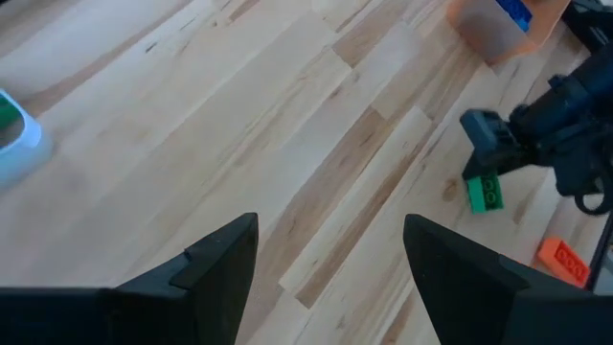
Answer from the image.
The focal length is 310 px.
Give your best guess for how wide the green block at column 484, row 186 is. Use a full sentence. The green block at column 484, row 186 measures 1.5 in across.
Range to the green block at column 484, row 186? Use a full sentence. Measured from the camera, the green block at column 484, row 186 is 15.6 in away.
